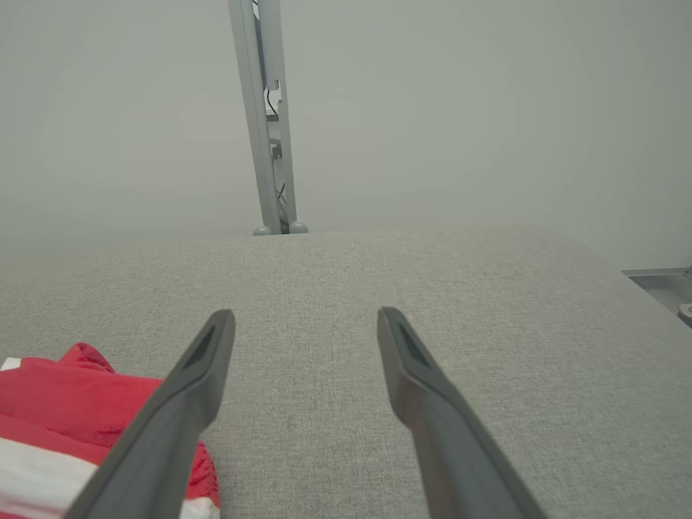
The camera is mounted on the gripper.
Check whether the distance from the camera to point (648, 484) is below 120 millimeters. No.
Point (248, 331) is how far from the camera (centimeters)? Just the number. 27.5
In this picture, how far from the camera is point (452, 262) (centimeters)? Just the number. 38.1
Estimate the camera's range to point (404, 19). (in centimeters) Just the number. 59.3
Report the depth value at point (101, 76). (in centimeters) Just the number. 56.0
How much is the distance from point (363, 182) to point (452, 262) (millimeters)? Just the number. 382
